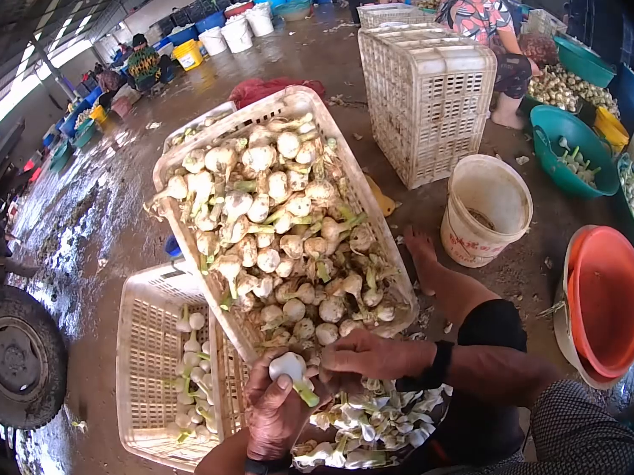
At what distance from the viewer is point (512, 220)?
2.157ft

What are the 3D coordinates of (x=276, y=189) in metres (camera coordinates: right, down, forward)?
(-0.072, -0.086, 0.457)

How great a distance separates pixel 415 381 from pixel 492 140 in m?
1.222

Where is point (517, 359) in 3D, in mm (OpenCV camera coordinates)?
(262, 151, 232)

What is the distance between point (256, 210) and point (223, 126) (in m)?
0.178

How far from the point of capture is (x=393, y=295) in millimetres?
553

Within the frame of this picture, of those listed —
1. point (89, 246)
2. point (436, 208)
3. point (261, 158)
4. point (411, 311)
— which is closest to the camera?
point (261, 158)

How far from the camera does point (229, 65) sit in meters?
2.678

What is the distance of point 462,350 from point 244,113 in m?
0.525

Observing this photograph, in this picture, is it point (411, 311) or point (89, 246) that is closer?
point (411, 311)

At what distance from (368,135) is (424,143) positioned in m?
0.460

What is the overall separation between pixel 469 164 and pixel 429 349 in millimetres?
611

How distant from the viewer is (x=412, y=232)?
811 millimetres

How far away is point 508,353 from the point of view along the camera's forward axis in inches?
9.64

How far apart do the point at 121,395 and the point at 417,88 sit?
1124 mm

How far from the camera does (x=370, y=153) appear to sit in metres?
1.079

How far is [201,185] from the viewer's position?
0.444 m

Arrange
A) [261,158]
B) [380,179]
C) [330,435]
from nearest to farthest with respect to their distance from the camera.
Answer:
[261,158] < [330,435] < [380,179]

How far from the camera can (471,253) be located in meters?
0.649

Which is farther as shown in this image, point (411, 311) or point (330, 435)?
point (330, 435)

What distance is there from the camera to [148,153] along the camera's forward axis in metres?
1.634

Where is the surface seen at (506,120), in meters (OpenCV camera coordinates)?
(0.995, -0.618, 0.988)
